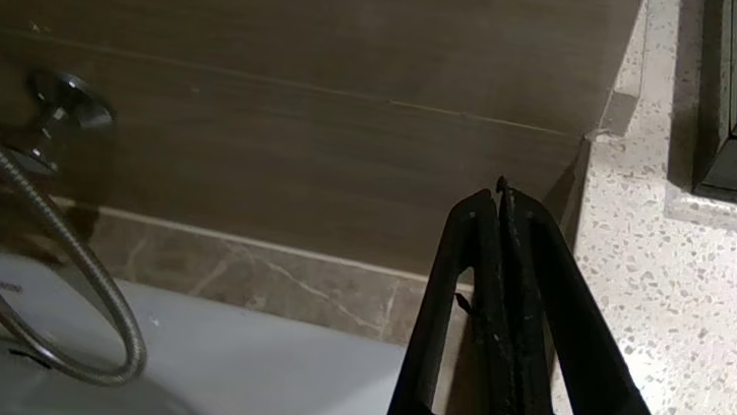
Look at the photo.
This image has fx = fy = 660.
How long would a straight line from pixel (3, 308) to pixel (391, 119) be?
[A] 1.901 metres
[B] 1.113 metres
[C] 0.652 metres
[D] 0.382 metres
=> D
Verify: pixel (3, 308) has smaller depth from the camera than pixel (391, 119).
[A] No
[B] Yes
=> A
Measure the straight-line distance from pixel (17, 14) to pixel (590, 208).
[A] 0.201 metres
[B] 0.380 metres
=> B
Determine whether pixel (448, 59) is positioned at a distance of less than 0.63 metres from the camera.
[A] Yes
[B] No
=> A
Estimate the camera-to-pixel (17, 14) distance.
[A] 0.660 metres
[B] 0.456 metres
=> B
